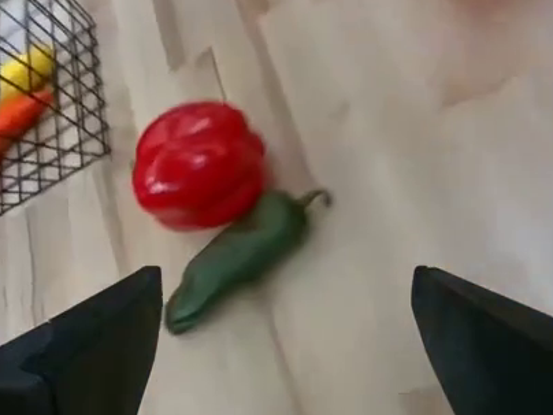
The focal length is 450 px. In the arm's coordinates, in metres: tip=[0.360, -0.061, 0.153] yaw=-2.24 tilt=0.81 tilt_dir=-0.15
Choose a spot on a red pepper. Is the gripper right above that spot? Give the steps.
Red pepper: at (197, 170)
Where the gripper would land: (404, 326)
Gap right in the image ≈ -0.094 m
Gap up in the image ≈ 0.087 m
Image right, in the arm's axes = (cos(yaw), sin(yaw)) = (cos(-2.24), sin(-2.24)) = (-0.620, -0.784)
Image up, in the arm's axes = (-sin(yaw), cos(yaw)) = (0.784, -0.620)
Move = gap right × image right + gap up × image up = -0.094 × (-0.620, -0.784) + 0.087 × (0.784, -0.620) = (0.126, 0.020) m
Target = tip + move = (0.360, -0.061) + (0.126, 0.020) = (0.486, -0.041) m
Length of the move = √(0.126² + 0.020²) = 0.128 m
Lined up (within 0.02 m)? 0.128 ≥ 0.02, so no
